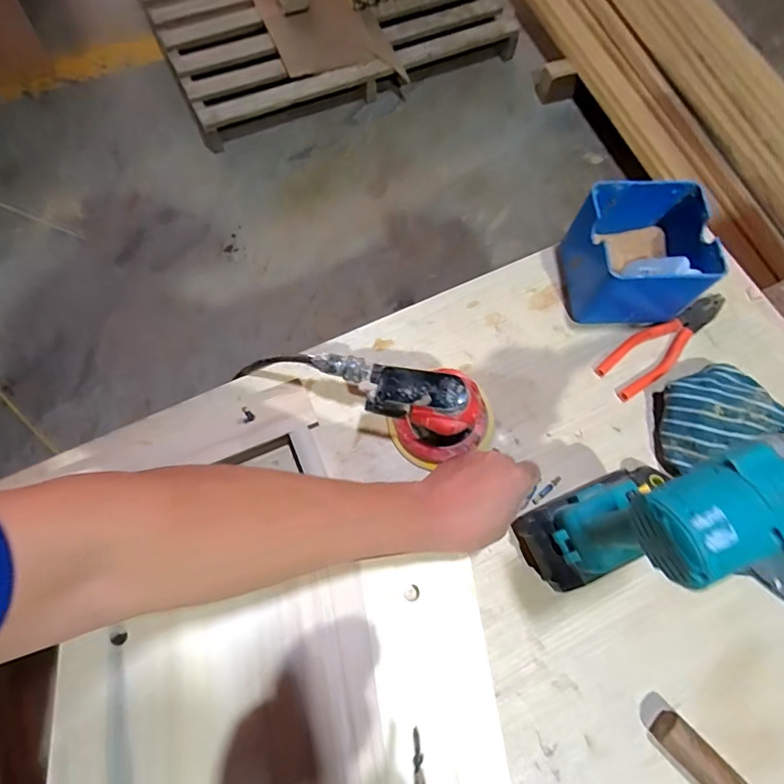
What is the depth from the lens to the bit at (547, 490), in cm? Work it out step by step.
Edge pixels: (532, 503), (559, 476)
Real span parallel to the image plane ≈ 4.1 cm
Span in pixels = √((559 − 532)² + (503 − 476)²) = 38 px
Focal length ≈ 470 px
Depth = focal length × real span ÷ span in pixels = 470 × 4.1 ÷ 38 = 50.7 cm
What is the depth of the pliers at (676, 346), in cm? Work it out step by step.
Edge pixels: (616, 391), (722, 306)
Real span parallel to the image plane ≈ 16.2 cm
Span in pixels = √((722 − 616)² + (391 − 306)²) = 136 px
Depth = focal length × real span ÷ span in pixels = 470 × 16.2 ÷ 136 = 56.0 cm
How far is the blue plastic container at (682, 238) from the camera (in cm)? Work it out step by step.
Edge pixels: (556, 255), (724, 255)
Real span parallel to the image plane ≈ 19.5 cm
Span in pixels = 724 − 556 = 168 px
Depth = focal length × real span ÷ span in pixels = 470 × 19.5 ÷ 168 = 54.6 cm
